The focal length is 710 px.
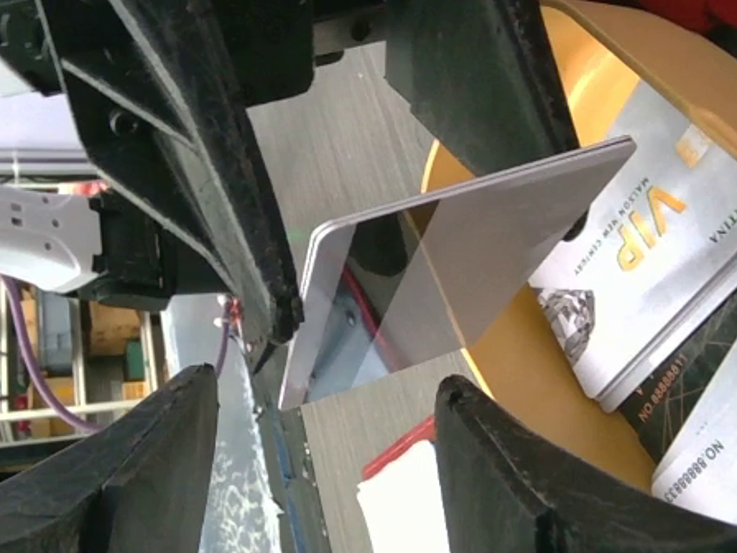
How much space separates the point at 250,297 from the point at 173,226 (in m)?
0.032

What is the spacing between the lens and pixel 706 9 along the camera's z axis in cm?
17.2

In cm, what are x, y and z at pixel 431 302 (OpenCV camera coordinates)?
(1.1, 0.5, 13.1)

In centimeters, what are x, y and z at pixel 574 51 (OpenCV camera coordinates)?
(5.7, -6.2, 20.1)

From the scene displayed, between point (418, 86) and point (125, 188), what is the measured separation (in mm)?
72

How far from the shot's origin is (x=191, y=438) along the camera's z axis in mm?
119

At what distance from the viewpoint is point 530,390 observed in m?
0.212

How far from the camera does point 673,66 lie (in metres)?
0.155

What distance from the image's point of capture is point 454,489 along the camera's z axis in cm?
12.0

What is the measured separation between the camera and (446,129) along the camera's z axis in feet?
0.535

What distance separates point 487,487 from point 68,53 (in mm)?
117

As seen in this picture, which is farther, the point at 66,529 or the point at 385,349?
the point at 385,349

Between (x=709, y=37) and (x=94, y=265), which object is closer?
(x=709, y=37)

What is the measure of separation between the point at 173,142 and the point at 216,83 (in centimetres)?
2.6

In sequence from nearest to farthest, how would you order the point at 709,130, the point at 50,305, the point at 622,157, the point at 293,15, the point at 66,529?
1. the point at 66,529
2. the point at 622,157
3. the point at 709,130
4. the point at 293,15
5. the point at 50,305

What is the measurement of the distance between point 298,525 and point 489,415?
0.445 meters

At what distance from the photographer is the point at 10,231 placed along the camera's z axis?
465 millimetres

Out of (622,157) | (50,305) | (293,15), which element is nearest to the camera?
(622,157)

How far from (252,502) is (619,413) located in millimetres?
490

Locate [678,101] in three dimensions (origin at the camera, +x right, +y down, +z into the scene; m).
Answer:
(0.061, -0.034, 0.143)

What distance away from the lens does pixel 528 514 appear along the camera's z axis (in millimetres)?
77

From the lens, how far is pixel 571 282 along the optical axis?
0.711 feet
